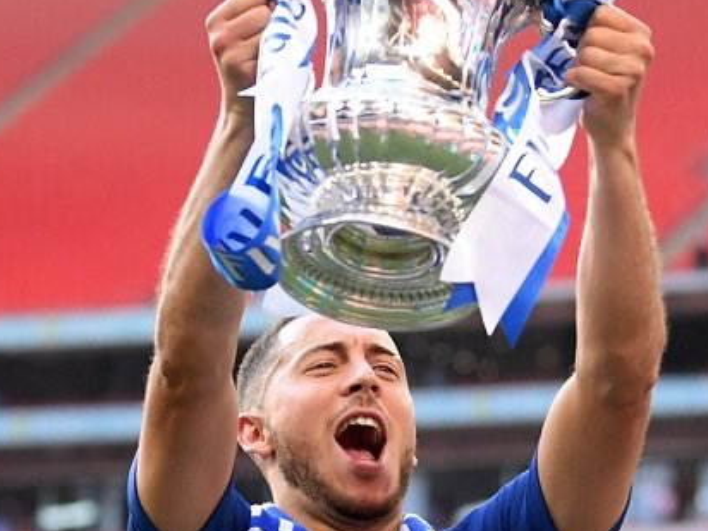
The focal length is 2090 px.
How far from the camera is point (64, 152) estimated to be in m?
23.0

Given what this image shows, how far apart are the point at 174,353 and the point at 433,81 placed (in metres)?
0.43

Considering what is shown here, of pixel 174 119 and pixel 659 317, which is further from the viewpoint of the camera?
pixel 174 119

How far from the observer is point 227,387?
7.99 feet

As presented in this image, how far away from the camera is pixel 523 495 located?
2662mm

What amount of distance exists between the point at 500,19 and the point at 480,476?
1849cm

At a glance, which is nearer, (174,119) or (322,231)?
(322,231)

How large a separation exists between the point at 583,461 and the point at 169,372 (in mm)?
540

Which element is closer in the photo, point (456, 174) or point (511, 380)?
point (456, 174)

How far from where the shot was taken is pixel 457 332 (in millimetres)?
20811

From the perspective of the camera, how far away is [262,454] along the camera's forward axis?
273 centimetres

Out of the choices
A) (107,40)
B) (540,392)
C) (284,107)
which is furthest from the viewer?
(107,40)

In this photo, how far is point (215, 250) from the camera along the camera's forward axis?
2.19 metres

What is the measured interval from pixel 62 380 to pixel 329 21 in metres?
20.8

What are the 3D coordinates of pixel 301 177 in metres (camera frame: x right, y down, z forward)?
(-0.06, -0.10, 2.36)

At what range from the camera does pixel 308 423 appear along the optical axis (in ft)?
8.66

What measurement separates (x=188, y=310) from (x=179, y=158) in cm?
1982

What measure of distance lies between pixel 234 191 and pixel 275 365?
0.60 metres

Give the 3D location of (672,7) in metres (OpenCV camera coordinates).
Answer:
(3.34, -2.70, 21.77)

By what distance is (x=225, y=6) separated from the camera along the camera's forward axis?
7.70ft

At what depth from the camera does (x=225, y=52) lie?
2.32 metres

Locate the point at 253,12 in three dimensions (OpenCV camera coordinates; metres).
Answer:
(-0.11, -0.28, 2.32)

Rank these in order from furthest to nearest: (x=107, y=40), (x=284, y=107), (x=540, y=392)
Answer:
(x=107, y=40) → (x=540, y=392) → (x=284, y=107)
